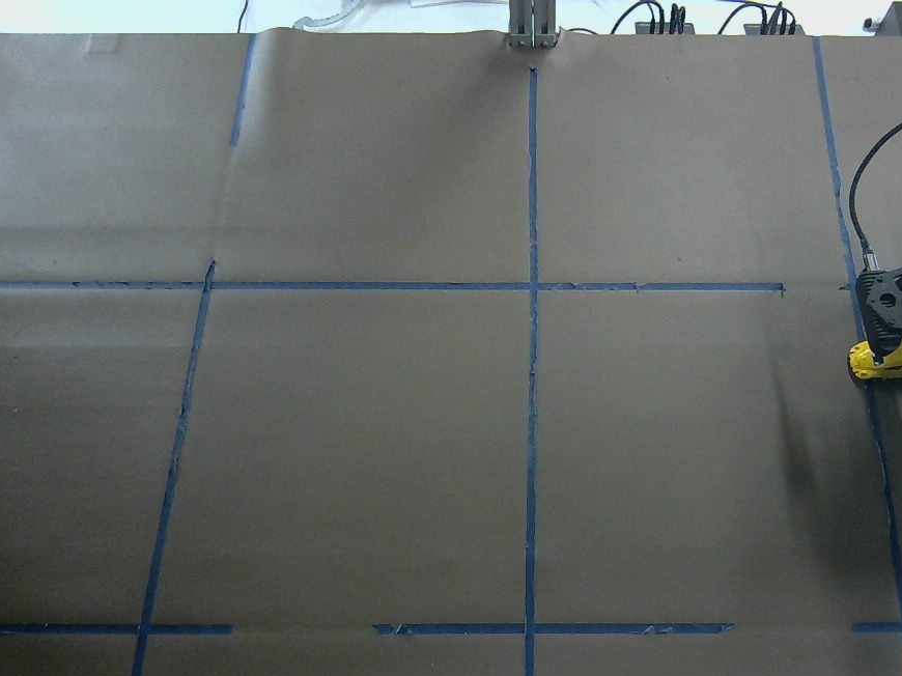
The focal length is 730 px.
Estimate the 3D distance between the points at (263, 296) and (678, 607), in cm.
60.9
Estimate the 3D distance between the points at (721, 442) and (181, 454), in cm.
61.1
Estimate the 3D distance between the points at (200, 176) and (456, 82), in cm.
36.4
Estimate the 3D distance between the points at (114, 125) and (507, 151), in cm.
53.3
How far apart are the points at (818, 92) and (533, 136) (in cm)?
40.5
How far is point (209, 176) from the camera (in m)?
0.95
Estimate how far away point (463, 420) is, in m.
0.84
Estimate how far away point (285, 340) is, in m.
0.87
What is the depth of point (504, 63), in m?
1.02
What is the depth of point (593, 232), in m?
0.93
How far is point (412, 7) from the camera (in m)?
1.20
